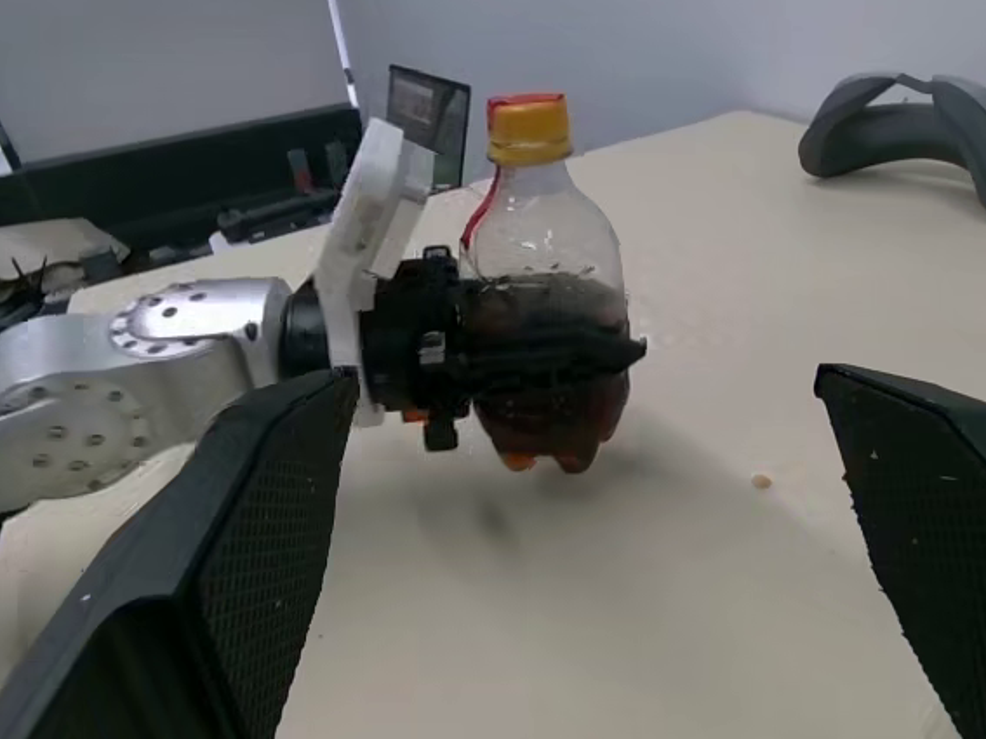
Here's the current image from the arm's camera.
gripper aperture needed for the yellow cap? roughly 3.0 centimetres
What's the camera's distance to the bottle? roughly 27.0 centimetres
